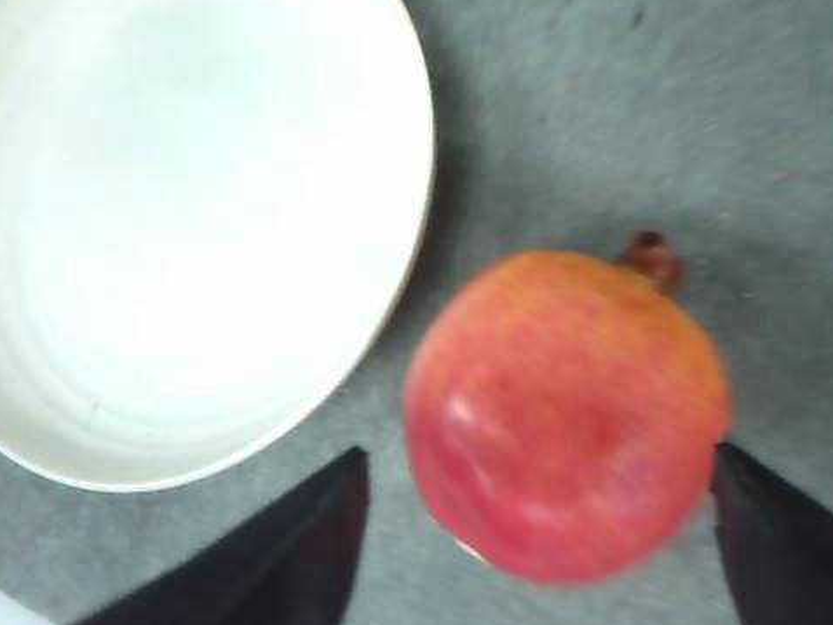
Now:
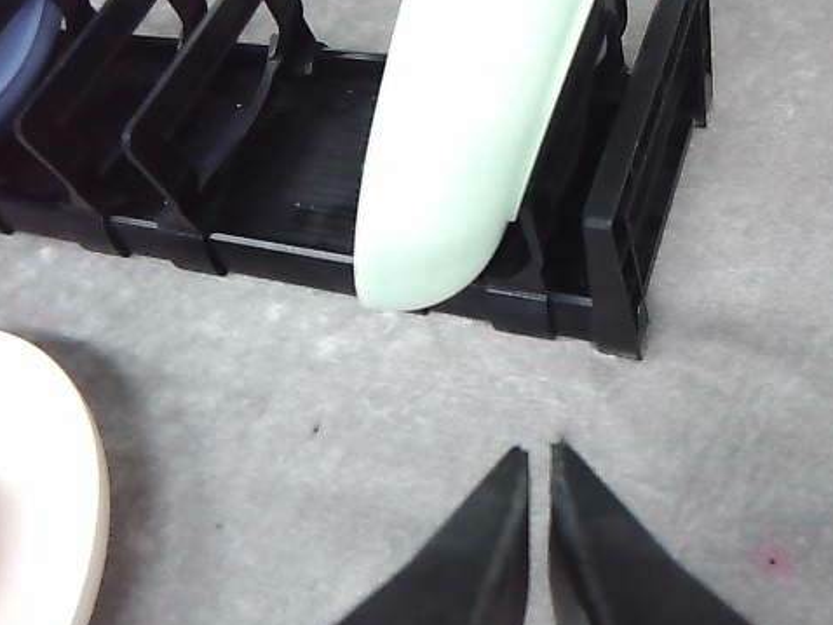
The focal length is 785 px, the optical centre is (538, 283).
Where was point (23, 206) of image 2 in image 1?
out of view
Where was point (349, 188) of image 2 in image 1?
out of view
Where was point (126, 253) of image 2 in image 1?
out of view
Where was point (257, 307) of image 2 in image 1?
out of view
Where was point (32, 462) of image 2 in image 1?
[316, 49]
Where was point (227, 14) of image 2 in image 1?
out of view
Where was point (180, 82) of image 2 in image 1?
out of view
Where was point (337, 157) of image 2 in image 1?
out of view
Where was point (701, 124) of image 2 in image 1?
out of view
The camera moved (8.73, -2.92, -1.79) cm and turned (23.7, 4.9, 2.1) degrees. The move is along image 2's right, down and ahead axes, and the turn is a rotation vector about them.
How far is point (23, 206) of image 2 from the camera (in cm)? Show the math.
Match in image 1: out of view, so can't triangulate
Depth by eye ≈ 34.4 cm
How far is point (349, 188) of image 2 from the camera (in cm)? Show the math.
Match in image 1: out of view, so can't triangulate
Depth by eye ≈ 33.1 cm
